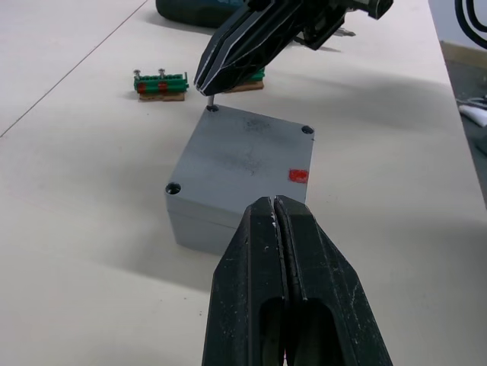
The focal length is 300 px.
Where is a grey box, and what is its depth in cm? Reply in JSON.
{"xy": [242, 156], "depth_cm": 17.3}
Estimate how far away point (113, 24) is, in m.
0.37
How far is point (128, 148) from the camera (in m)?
0.25
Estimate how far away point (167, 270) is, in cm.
18.7
